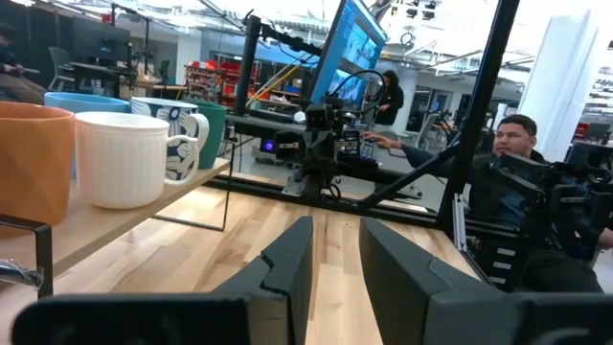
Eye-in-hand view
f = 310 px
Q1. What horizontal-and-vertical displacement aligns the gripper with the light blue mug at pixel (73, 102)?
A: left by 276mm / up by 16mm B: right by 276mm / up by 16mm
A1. A

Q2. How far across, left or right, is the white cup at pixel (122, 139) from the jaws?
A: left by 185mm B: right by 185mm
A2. A

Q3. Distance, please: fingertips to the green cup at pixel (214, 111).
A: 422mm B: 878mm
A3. A

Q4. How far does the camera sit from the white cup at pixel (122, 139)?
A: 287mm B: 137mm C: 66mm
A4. A

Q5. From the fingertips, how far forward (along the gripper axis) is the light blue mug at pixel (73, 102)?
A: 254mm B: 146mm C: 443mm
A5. A

